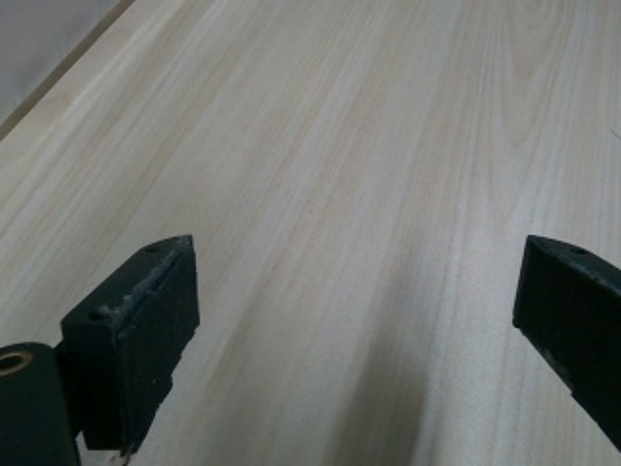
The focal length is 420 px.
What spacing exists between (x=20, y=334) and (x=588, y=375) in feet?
0.46

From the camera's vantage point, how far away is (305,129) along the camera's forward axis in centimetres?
16.5

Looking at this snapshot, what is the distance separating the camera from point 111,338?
0.06 metres

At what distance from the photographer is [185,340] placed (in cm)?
8.7

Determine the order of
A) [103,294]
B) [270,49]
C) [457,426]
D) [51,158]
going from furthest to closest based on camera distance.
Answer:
[270,49], [51,158], [457,426], [103,294]

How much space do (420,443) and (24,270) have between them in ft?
0.42

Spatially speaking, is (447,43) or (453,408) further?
(447,43)

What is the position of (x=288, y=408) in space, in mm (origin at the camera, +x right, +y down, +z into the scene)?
(-6, 50, 120)

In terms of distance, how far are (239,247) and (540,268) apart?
0.294 feet

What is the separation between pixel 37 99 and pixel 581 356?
0.18 metres

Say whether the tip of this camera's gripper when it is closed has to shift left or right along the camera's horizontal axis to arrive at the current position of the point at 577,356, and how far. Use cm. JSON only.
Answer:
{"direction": "right", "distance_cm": 3.6}

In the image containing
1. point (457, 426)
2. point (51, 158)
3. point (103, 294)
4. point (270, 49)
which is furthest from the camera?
point (270, 49)

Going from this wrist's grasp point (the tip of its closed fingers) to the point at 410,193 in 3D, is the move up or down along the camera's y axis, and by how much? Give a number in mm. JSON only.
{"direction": "up", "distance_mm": 22}

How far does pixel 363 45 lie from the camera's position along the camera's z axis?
189mm

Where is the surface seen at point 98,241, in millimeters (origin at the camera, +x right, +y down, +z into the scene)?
(-68, 3, 136)

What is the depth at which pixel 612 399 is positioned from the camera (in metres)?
0.07

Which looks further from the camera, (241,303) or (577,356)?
(241,303)

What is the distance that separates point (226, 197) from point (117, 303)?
84mm

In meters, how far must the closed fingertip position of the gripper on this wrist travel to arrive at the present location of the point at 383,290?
0.03

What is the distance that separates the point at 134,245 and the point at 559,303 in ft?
0.39

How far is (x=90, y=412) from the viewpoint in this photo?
2.58 inches

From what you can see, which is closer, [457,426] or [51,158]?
[457,426]

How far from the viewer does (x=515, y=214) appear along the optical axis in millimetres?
157

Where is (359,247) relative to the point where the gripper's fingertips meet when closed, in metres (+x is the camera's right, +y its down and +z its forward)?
(0.005, -0.003, 0.032)

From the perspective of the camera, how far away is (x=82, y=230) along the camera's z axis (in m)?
0.14

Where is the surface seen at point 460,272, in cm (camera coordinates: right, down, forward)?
(5.2, 1.4, 14.5)

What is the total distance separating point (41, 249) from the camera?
0.13 metres
